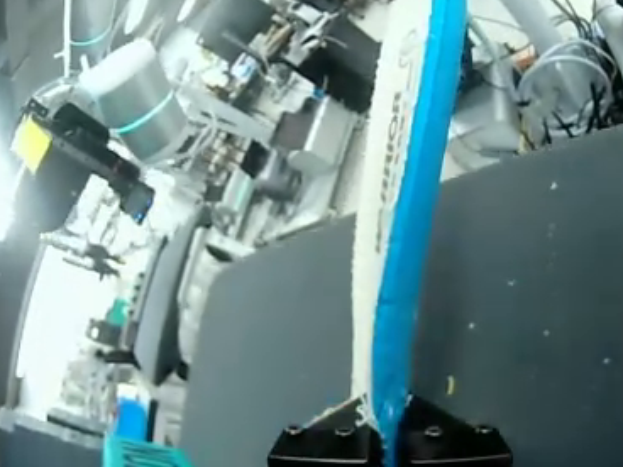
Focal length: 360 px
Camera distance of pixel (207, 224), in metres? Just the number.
1.346

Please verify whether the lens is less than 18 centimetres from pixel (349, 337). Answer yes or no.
No

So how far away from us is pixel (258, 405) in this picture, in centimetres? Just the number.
37.4

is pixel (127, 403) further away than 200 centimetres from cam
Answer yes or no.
No

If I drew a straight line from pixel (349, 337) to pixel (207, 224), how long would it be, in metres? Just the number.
1.152

